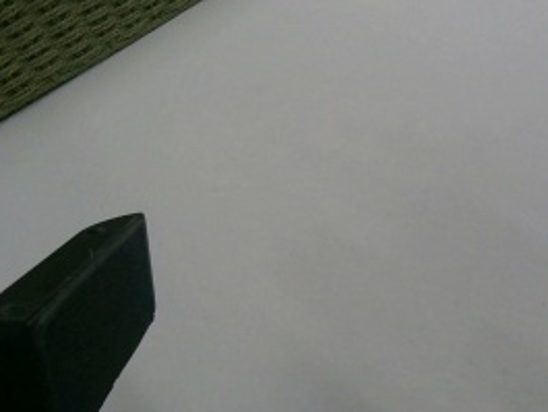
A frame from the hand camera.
How far away does pixel (462, 25) sit from the point where this was shot (mm)? 327
How far away does pixel (73, 206) sit from the point where this was shot (mm)? 306
How far away does pixel (362, 255) sit from the point where this was shot (mm)? 236
How far away does pixel (507, 261) sit from the point where this was shot (mm)? 215
How far away does pixel (263, 334) sit from the point where this was shot (mm)? 224
How far away does pixel (271, 145) sit from the point where this was shot (mm)? 299
camera to pixel (199, 199) distance pls
(in mm) 286
Let me check the distance from pixel (73, 206) to pixel (462, 25). (in mm) 304
